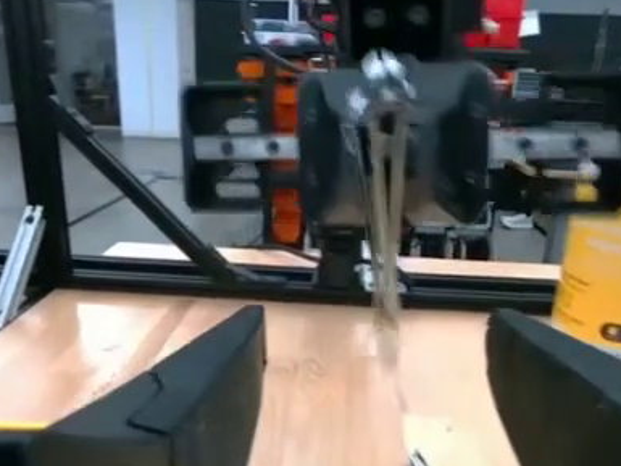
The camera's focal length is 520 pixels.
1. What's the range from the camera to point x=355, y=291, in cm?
64.1 centimetres.
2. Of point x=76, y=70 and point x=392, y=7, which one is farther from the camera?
Point x=76, y=70.
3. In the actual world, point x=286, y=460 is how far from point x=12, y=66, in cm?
51.2 centimetres.
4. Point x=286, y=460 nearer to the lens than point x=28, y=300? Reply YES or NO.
YES.
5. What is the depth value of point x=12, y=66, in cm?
58.3 centimetres.
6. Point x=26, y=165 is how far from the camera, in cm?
61.9 centimetres.
